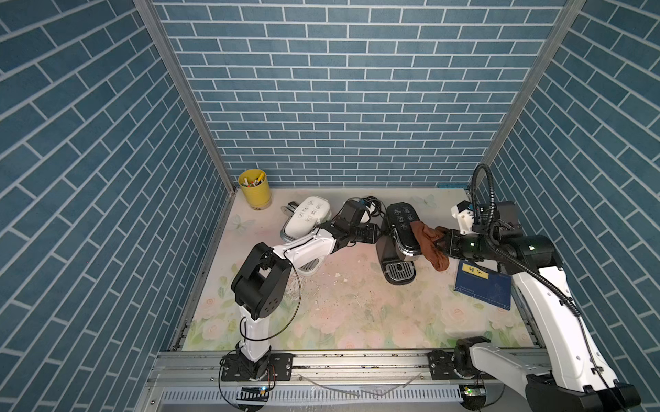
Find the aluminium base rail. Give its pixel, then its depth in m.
(378, 378), 0.745 m
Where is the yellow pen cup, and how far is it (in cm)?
(254, 185), 103.9 cm
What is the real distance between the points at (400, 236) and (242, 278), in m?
0.465
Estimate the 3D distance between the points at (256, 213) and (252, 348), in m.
0.640
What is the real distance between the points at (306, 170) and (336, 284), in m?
0.553
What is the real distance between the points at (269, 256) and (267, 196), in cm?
61.5
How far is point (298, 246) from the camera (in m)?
0.568
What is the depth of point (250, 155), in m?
1.123
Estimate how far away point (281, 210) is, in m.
1.132
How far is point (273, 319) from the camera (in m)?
0.842
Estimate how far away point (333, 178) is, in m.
1.232
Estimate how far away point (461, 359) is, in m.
0.671
